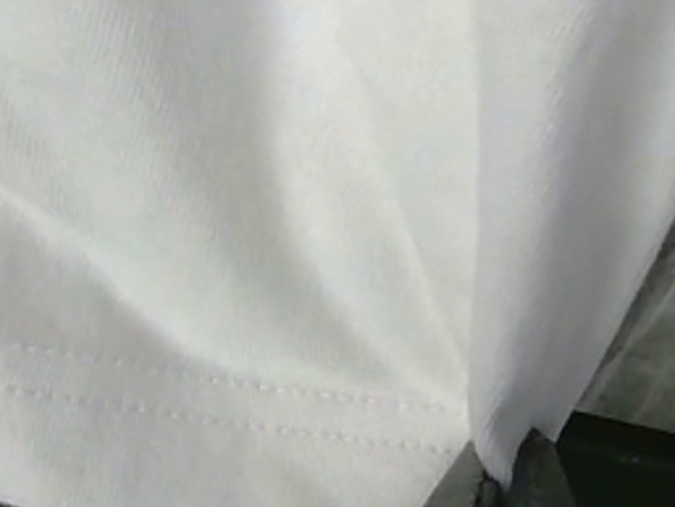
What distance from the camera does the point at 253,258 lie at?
0.143m

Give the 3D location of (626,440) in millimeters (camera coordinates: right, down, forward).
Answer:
(41, 27, 142)

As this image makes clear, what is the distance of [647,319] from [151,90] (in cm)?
6.9

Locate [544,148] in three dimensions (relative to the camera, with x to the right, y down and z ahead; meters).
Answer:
(0.024, -0.012, 0.117)

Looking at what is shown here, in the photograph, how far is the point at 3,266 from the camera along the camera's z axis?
0.149m

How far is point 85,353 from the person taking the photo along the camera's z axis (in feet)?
0.498

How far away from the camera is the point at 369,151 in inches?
5.27

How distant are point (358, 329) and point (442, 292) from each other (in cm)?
1.4

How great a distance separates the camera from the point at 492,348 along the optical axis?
13.0cm

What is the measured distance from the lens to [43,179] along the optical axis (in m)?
0.144

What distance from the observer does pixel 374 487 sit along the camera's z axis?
0.488 feet

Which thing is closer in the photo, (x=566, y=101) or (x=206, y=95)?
(x=566, y=101)

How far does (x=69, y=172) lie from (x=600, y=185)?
0.224 ft

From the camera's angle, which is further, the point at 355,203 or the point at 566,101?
the point at 355,203

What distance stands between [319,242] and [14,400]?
4.9 cm

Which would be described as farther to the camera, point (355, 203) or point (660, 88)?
point (355, 203)

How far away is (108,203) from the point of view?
0.143m

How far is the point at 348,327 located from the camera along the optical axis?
143mm

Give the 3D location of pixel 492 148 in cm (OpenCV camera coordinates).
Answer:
(1.8, -1.2, 12.3)

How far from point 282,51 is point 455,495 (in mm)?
59

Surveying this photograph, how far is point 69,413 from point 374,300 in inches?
1.83
